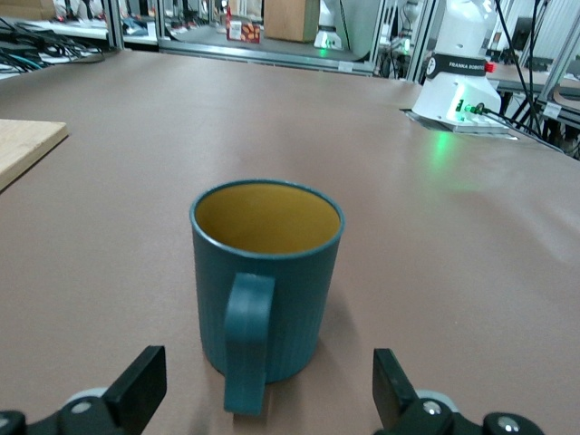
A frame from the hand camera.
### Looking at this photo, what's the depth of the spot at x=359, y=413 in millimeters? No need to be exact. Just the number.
194

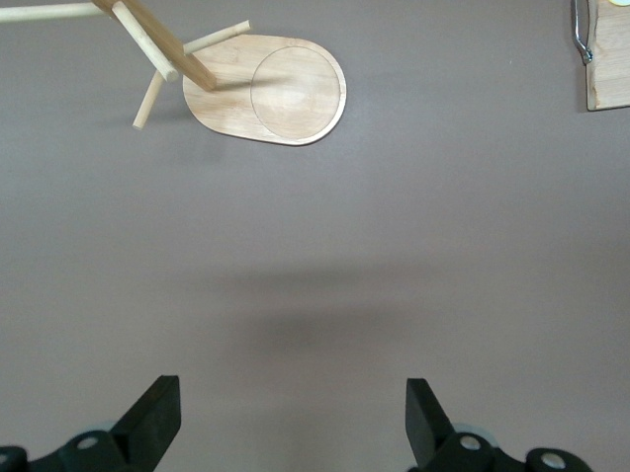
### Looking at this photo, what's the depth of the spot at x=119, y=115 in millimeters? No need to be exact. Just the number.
527

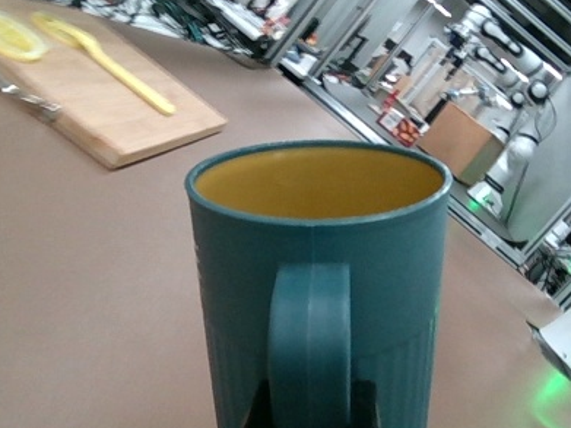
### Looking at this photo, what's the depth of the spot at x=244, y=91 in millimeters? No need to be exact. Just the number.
1139

